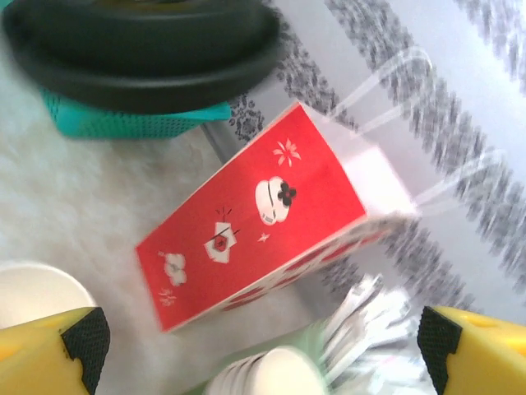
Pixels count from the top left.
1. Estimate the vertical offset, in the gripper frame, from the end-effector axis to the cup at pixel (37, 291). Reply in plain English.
For the arm to point straight at the cup at pixel (37, 291), its up/down shift in the gripper frame is 80 mm down.
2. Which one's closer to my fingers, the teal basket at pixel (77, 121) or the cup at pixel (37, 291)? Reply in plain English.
The jaws are nearer to one of the teal basket at pixel (77, 121) and the cup at pixel (37, 291), namely the cup.
